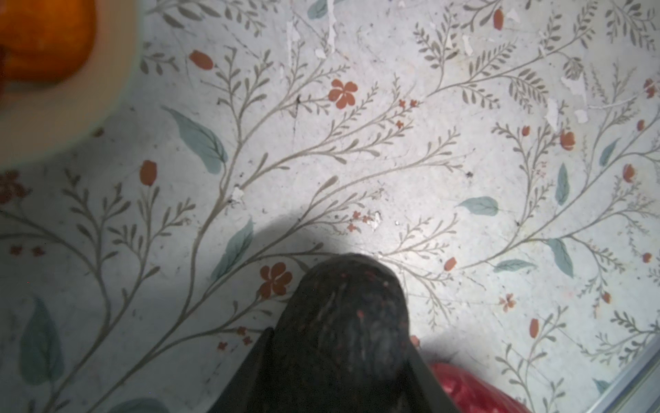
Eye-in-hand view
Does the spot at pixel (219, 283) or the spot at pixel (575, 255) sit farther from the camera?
The spot at pixel (575, 255).
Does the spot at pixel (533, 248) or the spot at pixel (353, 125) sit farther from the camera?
The spot at pixel (533, 248).
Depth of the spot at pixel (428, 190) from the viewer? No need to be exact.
0.12 m.
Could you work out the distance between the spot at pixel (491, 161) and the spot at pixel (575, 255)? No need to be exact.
0.08 m.
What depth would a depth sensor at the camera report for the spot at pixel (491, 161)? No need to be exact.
0.13 m.
